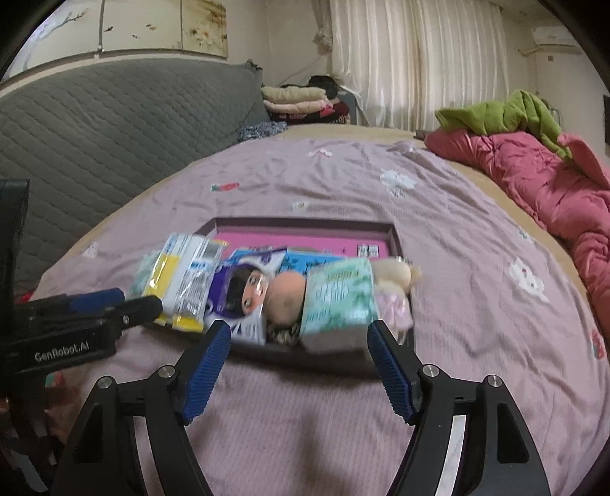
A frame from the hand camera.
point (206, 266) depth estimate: 226mm
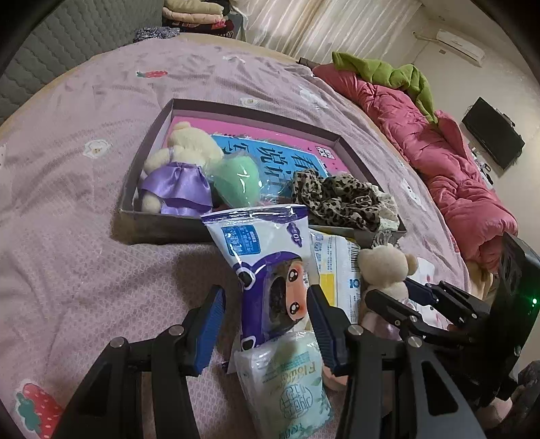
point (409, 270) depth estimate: 156mm
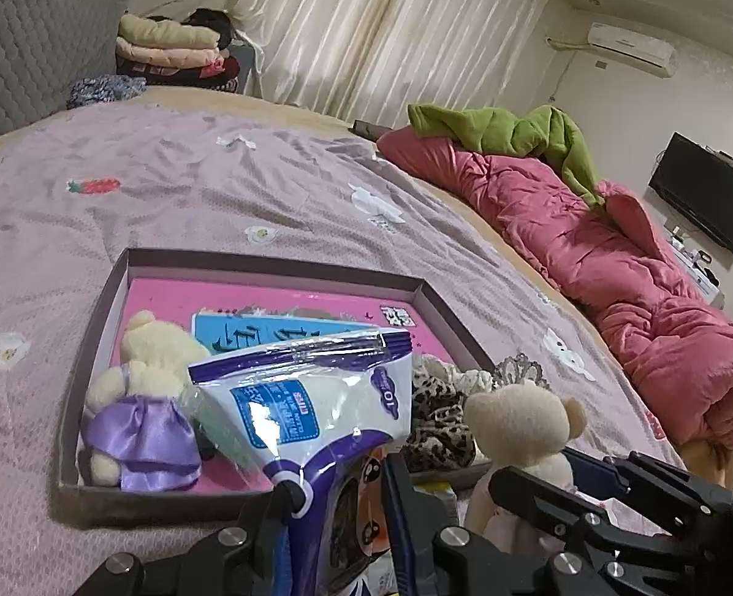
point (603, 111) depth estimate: 2344mm
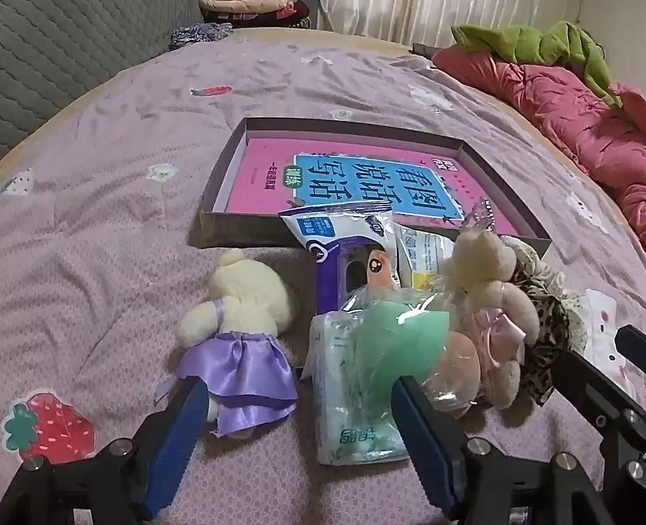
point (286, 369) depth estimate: 157mm
